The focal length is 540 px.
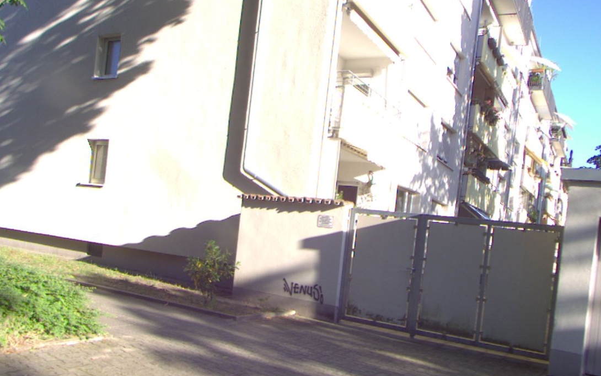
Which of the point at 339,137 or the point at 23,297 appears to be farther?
the point at 339,137

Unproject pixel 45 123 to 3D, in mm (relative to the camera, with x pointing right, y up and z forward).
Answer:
(-7211, 1727, 15535)

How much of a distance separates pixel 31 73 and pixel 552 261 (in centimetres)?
1480

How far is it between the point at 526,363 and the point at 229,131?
769cm

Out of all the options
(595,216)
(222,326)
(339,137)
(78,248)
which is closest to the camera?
(595,216)

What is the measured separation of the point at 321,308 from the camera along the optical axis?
9.20 m

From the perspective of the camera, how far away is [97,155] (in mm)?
14793

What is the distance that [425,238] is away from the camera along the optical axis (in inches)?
337

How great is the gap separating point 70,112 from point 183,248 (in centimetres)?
544

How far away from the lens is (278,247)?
983 cm

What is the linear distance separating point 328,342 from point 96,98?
33.6 ft

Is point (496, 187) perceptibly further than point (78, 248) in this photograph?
Yes

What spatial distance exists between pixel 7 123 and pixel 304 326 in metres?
12.5

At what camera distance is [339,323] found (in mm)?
9061

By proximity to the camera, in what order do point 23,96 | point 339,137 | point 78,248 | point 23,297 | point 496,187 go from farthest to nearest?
1. point 496,187
2. point 23,96
3. point 78,248
4. point 339,137
5. point 23,297

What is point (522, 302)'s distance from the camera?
7.78 meters

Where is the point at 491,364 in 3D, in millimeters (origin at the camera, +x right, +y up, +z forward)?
(2556, -2273, 7149)

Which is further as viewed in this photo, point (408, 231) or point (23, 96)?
point (23, 96)

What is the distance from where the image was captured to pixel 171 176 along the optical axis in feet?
42.8

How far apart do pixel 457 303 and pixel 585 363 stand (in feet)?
6.57

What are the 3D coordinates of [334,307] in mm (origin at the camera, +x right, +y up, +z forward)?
(575, -1949, 9110)

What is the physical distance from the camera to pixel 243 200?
1034cm

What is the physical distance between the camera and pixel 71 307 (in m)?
5.66
